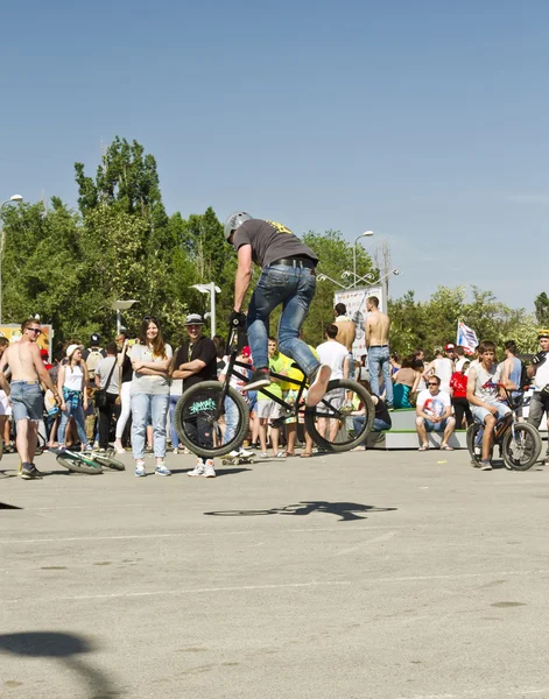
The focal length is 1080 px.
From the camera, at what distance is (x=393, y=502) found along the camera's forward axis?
1129cm

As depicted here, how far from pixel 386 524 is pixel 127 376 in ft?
35.9

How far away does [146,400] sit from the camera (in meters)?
15.5

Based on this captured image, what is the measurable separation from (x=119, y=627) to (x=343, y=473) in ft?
32.9

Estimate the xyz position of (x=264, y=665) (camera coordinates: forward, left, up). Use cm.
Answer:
(462, 4, -135)

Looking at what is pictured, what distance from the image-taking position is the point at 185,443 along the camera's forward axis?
9.91 meters

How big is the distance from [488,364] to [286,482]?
4.26m

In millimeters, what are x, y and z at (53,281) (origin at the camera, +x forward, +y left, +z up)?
(61000, 12454, 3835)

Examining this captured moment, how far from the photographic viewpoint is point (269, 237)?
9.45 m

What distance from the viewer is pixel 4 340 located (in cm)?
1952

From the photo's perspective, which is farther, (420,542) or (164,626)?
(420,542)

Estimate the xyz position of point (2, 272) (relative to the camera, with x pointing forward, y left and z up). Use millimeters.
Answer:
(65812, 16478, 4703)

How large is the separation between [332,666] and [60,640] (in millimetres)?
1372

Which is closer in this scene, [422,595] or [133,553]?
[422,595]

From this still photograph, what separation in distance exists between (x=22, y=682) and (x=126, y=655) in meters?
0.55

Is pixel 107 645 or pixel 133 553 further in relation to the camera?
pixel 133 553

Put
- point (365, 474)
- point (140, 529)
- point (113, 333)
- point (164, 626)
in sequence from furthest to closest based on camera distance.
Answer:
point (113, 333)
point (365, 474)
point (140, 529)
point (164, 626)

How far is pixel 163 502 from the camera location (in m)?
11.7

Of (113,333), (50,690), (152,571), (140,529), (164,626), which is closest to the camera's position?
(50,690)

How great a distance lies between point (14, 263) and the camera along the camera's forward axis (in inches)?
2525

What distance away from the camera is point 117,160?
262 feet

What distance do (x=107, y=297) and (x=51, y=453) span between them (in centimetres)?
4968

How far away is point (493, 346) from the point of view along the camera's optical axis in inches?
652
